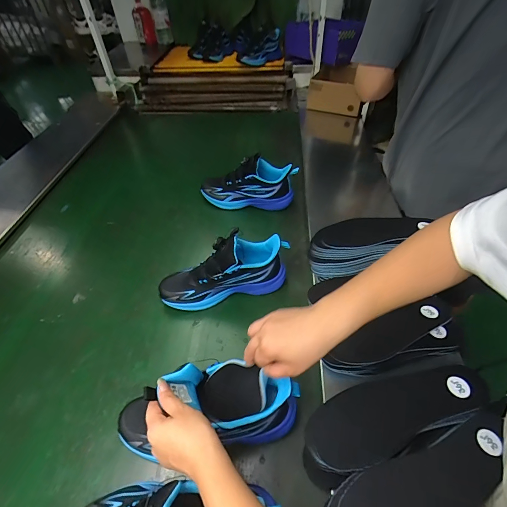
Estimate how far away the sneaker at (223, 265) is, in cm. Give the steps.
Edges: (163, 279), (289, 248)
Actual size across the line of sight ≈ 25.8 cm
Apparent size = √((289 − 163)² + (279 − 248)²) = 130 px
Focal length ≈ 300 px
Depth = focal length × actual size / apparent size = 300 × 25.8 / 130 = 59.5 cm
